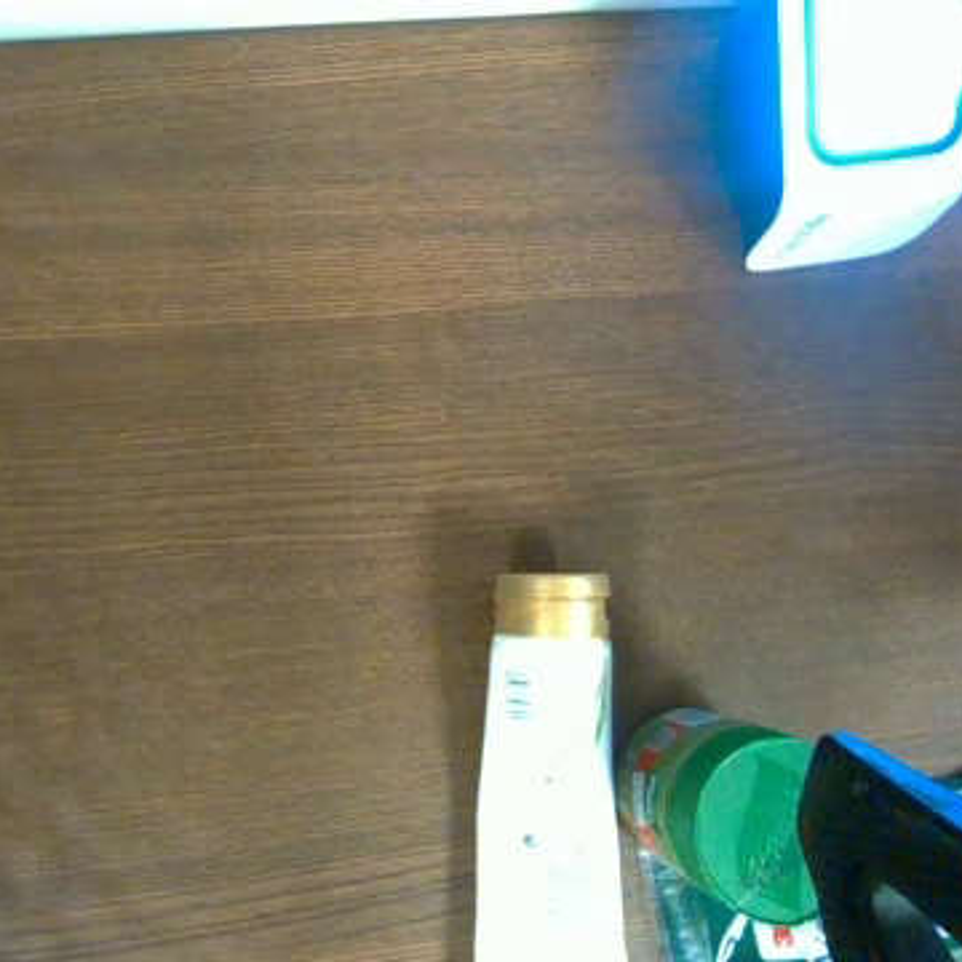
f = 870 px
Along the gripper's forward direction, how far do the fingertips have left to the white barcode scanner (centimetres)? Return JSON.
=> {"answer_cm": 32.6}
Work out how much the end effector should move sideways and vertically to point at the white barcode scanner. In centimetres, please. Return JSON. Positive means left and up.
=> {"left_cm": -19.5, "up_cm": 6.9}
